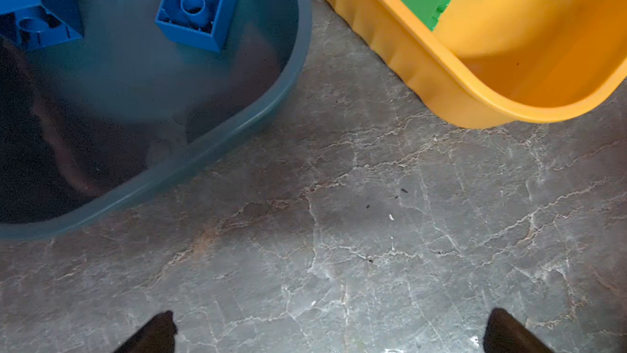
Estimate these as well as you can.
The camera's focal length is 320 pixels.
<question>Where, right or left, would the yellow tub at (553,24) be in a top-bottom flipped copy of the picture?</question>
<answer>Right.</answer>
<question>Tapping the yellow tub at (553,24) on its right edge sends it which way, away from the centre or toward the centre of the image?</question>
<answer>Toward the centre.</answer>
